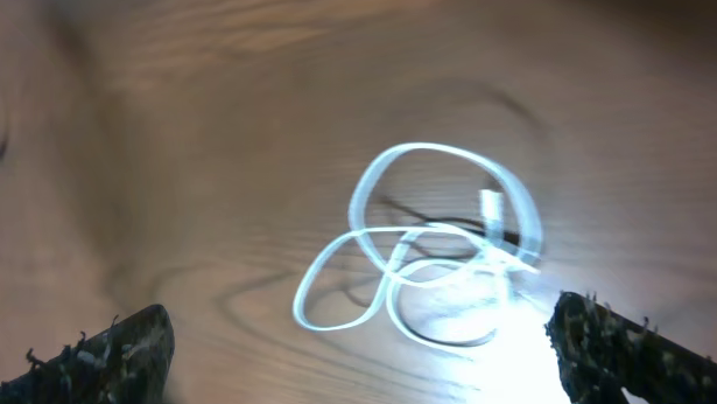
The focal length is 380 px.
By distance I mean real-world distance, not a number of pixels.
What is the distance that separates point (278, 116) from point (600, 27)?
0.216m

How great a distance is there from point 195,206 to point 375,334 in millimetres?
208

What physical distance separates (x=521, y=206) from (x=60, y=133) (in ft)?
1.700

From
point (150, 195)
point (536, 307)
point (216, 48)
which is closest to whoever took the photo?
point (536, 307)

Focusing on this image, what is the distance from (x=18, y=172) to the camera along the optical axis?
0.514 metres

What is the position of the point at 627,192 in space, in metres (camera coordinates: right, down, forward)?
(0.144, -0.005, 0.204)

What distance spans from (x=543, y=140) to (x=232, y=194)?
249 mm

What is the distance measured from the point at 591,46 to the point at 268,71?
21.7 centimetres

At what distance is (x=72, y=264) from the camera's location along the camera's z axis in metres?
0.488

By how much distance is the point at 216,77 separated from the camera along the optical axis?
32.0 cm

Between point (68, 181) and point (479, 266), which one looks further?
point (68, 181)

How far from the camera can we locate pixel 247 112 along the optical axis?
311 mm

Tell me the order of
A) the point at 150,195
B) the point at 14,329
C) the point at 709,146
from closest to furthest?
1. the point at 709,146
2. the point at 150,195
3. the point at 14,329

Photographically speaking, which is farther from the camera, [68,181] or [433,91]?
[68,181]

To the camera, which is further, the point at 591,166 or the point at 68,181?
the point at 68,181

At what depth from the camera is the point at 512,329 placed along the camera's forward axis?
244mm

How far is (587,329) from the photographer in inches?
3.24

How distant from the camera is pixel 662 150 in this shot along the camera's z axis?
0.194 meters

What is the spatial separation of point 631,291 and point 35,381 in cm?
25.5

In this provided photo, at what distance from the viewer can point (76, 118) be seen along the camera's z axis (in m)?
0.426

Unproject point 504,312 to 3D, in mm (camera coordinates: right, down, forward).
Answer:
(94, 71, 245)

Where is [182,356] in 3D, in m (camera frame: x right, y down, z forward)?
(-0.194, 0.171, 0.412)

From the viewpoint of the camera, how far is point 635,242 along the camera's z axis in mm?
206
